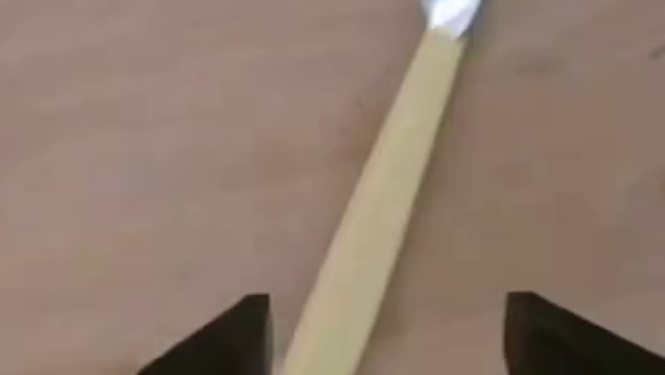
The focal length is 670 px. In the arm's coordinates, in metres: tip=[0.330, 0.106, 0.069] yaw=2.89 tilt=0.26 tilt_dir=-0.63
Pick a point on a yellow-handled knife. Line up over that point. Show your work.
Yellow-handled knife: pixel (375, 223)
Where the gripper would land: (430, 203)
Error right in the picture: about -0.013 m
Error up in the picture: about -0.004 m
Picture right, in the arm's axes = (cos(yaw), sin(yaw)) = (cos(2.89), sin(2.89)) = (-0.969, 0.249)
Picture up, in the arm's axes = (-sin(yaw), cos(yaw)) = (-0.249, -0.969)
Move = error right * picture right + error up * picture up = -0.013 * (-0.969, 0.249) + (-0.004) * (-0.249, -0.969) = (0.014, 0.001) m
New position = tip + move = (0.330, 0.106) + (0.014, 0.001) = (0.344, 0.107) m
Distance to move = sqrt(0.014^2 + 0.001^2) = 0.014 m
Lined up before moving (within 0.02 m)? 0.014 < 0.02, so yes
